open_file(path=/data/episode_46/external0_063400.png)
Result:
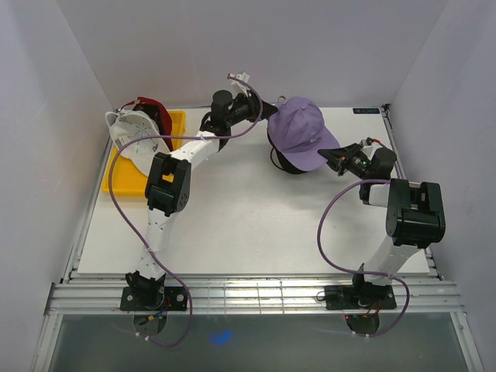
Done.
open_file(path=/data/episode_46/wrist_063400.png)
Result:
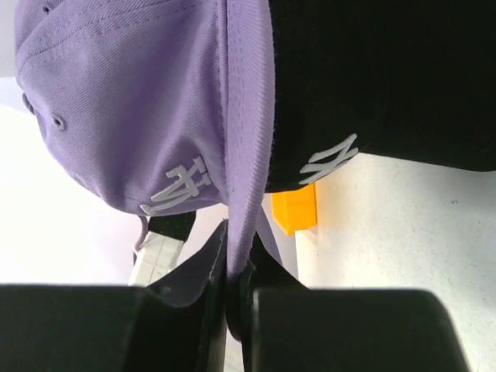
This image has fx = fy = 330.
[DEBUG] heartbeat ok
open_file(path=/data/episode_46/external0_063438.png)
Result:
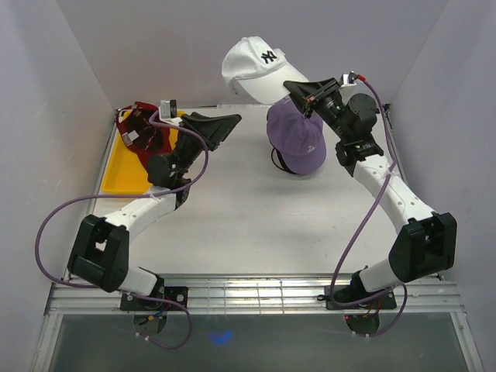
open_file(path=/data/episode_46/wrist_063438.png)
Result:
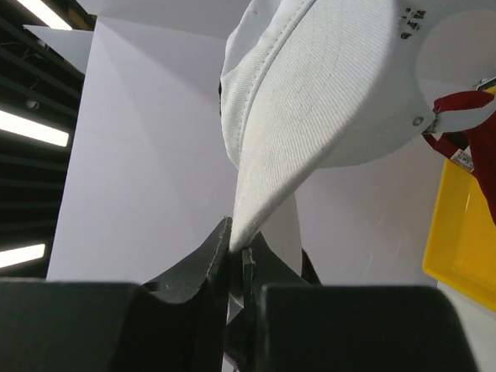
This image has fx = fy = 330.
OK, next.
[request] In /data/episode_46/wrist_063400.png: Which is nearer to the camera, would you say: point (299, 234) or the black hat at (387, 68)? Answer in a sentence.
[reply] It's the black hat at (387, 68).
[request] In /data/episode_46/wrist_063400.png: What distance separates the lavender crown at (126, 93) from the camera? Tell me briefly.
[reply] About 0.134 m from the camera.
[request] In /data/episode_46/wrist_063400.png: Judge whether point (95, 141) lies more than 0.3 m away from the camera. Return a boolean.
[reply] false
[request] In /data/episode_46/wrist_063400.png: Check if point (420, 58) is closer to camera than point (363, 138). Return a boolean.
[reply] true
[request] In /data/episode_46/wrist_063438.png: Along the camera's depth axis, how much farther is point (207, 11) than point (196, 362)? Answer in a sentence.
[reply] Point (207, 11) is farther by 0.682 m.
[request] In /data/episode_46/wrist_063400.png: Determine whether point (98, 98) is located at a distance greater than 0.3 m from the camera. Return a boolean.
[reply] false
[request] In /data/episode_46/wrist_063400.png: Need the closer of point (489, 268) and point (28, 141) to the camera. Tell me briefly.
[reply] Point (489, 268), I think.
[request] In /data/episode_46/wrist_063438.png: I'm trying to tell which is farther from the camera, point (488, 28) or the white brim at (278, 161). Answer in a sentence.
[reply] Point (488, 28) lies farther out.
